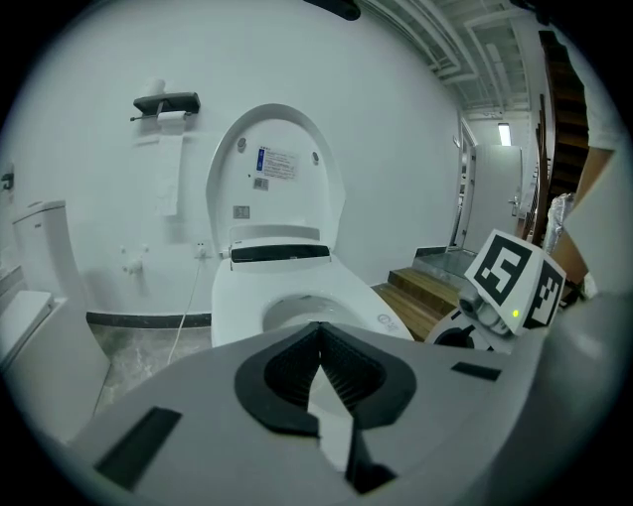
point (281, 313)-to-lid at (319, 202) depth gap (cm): 9.0
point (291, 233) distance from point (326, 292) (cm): 23.5
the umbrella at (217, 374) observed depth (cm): not found
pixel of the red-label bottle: can't see any red-label bottle
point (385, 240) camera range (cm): 104.7
